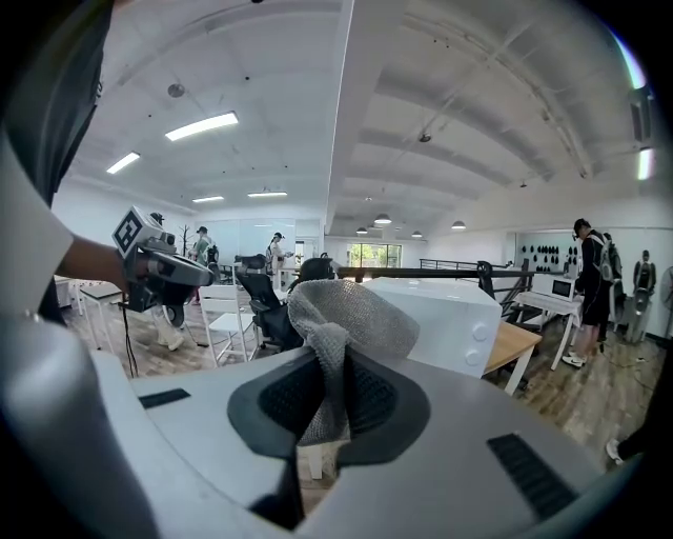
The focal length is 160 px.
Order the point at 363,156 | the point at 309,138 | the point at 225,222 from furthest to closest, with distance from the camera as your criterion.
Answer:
1. the point at 225,222
2. the point at 363,156
3. the point at 309,138

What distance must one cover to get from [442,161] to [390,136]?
5.382 ft

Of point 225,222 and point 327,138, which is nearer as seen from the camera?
point 327,138

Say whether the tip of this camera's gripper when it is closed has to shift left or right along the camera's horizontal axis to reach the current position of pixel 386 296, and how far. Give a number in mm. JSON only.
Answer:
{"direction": "right", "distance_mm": 167}

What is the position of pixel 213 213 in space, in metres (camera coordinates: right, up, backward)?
(-4.750, 2.180, -5.222)

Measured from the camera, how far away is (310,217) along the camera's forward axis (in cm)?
567.2

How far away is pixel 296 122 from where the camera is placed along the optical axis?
260.9 centimetres

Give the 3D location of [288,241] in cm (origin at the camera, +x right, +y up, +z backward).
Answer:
(-166.3, 97.3, -560.2)

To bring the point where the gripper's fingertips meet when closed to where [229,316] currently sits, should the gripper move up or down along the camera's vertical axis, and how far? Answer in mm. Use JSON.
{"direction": "down", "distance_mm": 475}

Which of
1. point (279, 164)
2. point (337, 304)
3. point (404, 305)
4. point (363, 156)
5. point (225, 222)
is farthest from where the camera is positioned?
point (225, 222)

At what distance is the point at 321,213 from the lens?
18.632 ft

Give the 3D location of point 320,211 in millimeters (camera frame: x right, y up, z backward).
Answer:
(-529, 2111, -5653)

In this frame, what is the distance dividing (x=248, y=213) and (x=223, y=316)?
5.10m

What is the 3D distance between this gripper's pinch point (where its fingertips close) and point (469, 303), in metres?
0.43

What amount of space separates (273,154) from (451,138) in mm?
4384

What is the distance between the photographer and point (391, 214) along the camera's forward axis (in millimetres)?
6166

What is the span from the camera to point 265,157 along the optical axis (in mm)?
3745

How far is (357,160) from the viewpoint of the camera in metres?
3.82

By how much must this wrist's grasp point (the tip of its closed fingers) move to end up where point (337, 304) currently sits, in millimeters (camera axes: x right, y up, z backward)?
(9, 26, -10)

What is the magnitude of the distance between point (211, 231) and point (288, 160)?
13.218ft

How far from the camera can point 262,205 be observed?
17.652 feet

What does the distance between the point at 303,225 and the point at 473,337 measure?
233.54 inches

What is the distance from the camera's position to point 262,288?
1.70 metres

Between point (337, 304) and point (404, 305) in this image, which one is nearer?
point (337, 304)

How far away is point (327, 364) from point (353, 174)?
17.264 feet

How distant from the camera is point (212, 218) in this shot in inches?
207.11
